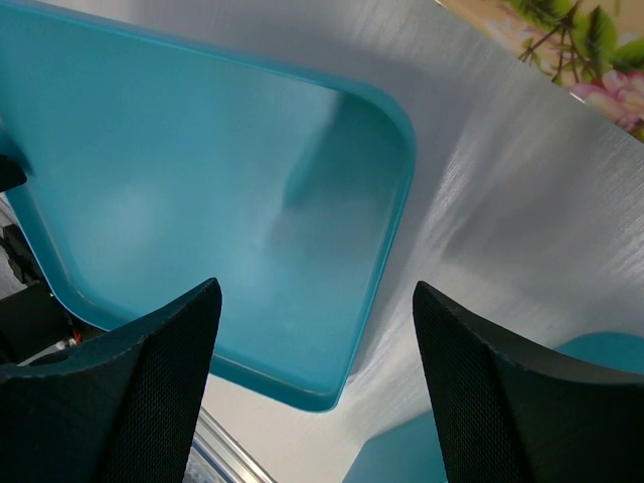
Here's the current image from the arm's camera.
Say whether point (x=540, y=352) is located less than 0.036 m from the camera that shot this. No.
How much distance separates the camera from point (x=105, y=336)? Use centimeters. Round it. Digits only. 9
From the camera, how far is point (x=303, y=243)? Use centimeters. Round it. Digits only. 18
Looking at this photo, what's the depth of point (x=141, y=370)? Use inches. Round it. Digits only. 3
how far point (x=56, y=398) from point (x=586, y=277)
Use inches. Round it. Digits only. 6
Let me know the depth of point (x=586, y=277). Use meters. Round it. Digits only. 0.13
